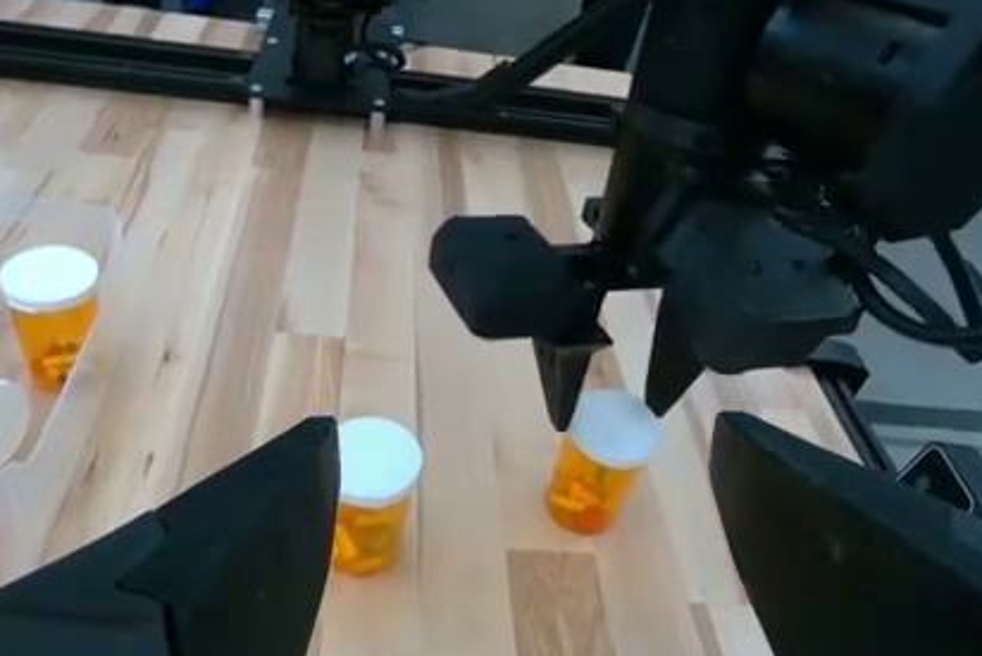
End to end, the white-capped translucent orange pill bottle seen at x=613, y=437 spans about 7.8 centimetres.
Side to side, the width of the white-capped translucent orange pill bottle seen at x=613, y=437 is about 4.0 centimetres.
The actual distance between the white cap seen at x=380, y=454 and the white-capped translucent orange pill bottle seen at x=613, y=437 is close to 11.2 centimetres.
